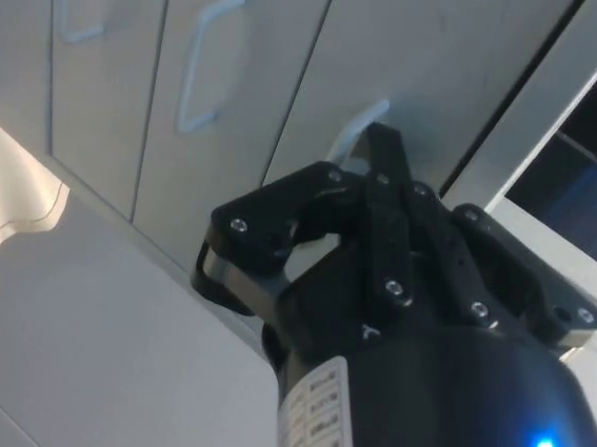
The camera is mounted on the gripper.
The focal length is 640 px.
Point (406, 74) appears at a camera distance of 10 inches.
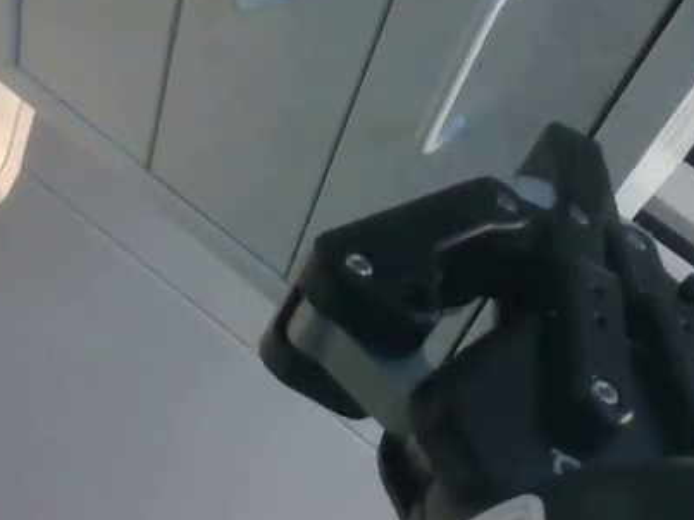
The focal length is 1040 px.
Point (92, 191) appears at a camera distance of 57 inches.
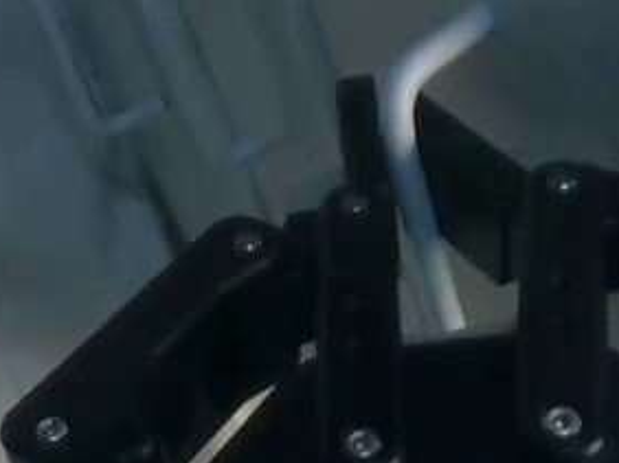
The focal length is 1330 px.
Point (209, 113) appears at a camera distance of 17 inches.
